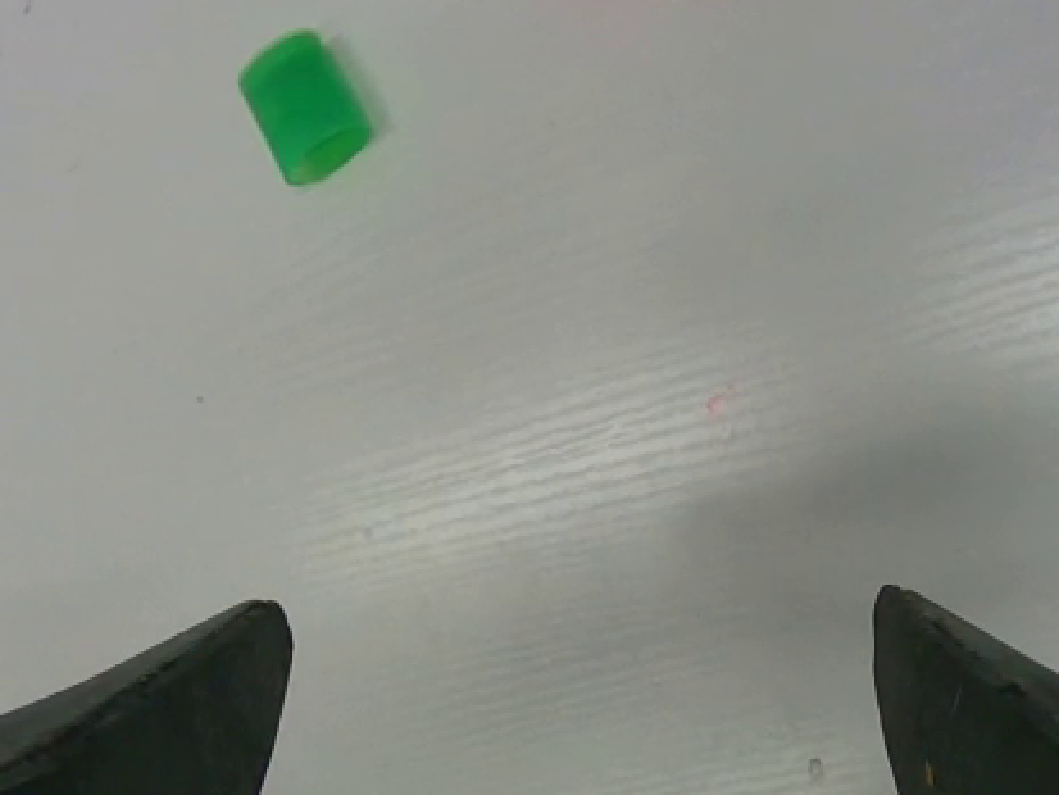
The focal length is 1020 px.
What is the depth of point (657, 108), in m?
0.24
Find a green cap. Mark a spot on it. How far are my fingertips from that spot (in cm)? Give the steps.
Where the fingertips would meet: at (576, 618), depth ≈ 14.9 cm
Green cap: at (314, 121), depth ≈ 25.7 cm
Ahead = object depth - fingertip depth = 25.7 - 14.9 = 10.8 cm
Right of the fingertips ≈ -7.1 cm
Down from the fingertips ≈ -11.2 cm
Total distance = √(ahead² + right² + down²) = √(10.8² + (-7.1)² + (-11.2)²) = 17.1 cm
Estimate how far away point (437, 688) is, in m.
0.27
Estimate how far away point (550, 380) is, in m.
0.26
